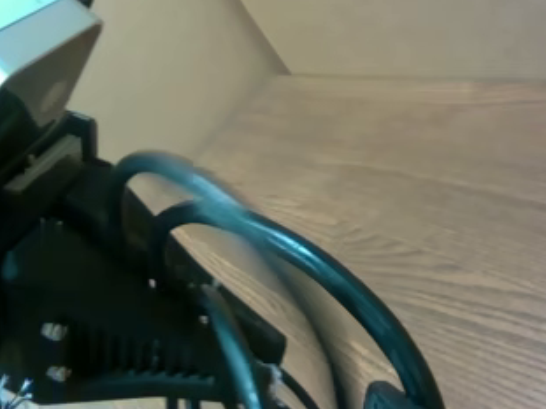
- How far off is the surface at (502, 188) from the surface at (485, 79)?
(a) 338 mm
(b) 202 mm
(c) 566 mm
- (b) 202 mm
- Of the surface at (28, 302) and the surface at (20, 55), which lies nearer to the camera?
(a) the surface at (20, 55)
(b) the surface at (28, 302)
- (a) the surface at (20, 55)
- In terms of distance to the camera, which is greater: the surface at (485, 79) or the surface at (397, 295)?
(a) the surface at (397, 295)
(b) the surface at (485, 79)
- (b) the surface at (485, 79)
- How far into the scene is the surface at (502, 188), counting from the camera?
(a) 345 mm
(b) 616 mm
(c) 194 mm
- (b) 616 mm
- I'd like the distance from the camera to the surface at (285, 55).
(a) 2179 mm
(b) 543 mm
(c) 1088 mm
- (c) 1088 mm
